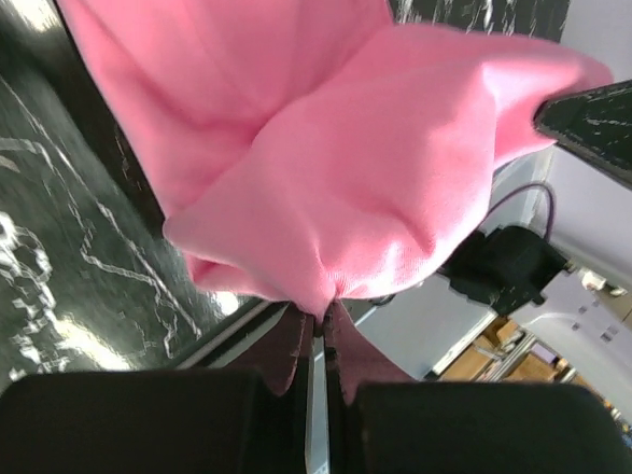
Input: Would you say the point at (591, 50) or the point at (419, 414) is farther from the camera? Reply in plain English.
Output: The point at (591, 50) is farther.
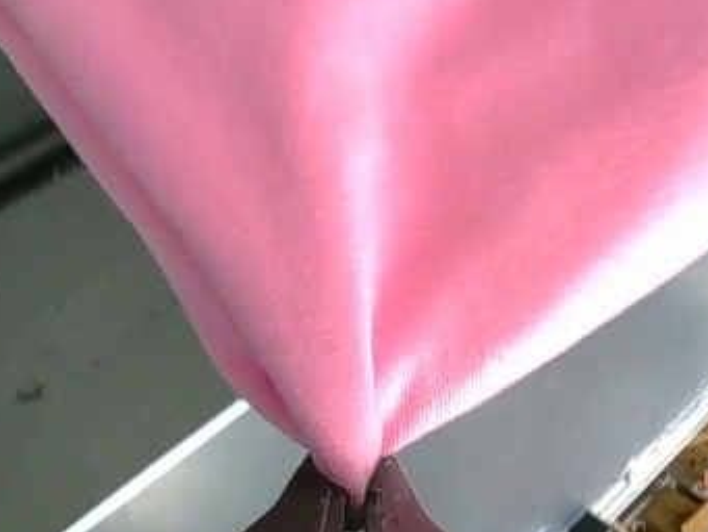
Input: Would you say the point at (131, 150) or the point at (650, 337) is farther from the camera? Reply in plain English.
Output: The point at (650, 337) is farther.
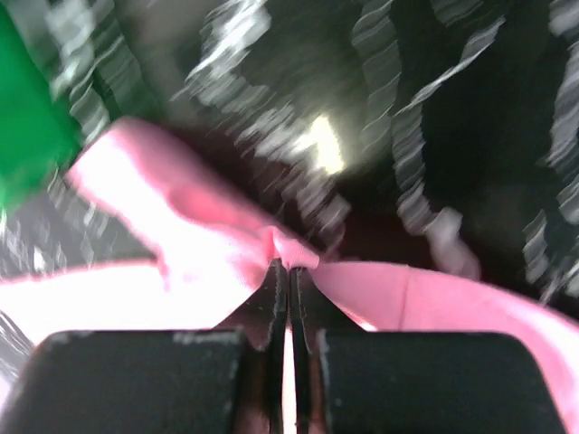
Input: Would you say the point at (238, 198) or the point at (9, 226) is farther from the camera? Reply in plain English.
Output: The point at (9, 226) is farther.
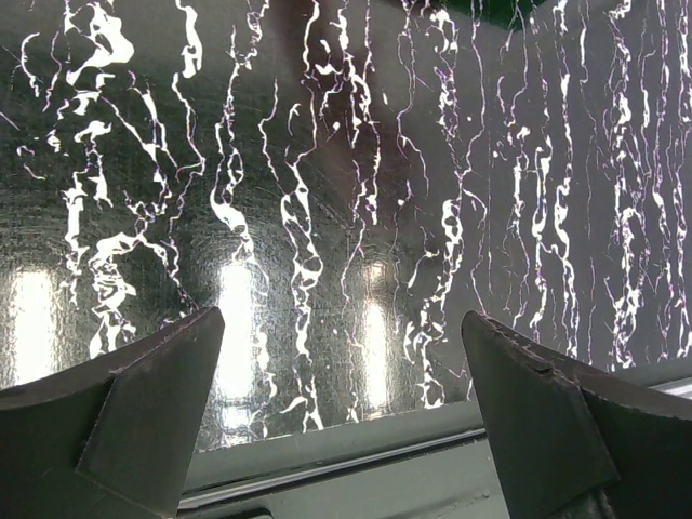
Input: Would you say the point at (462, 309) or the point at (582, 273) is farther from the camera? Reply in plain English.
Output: The point at (582, 273) is farther.
